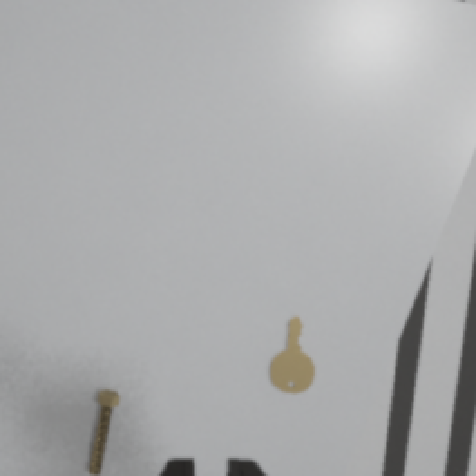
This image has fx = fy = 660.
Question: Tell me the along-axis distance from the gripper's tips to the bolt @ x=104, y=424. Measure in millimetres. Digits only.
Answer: 257

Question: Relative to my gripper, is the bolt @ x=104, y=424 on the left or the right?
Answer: left

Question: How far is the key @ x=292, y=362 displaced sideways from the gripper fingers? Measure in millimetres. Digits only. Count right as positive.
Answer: +70

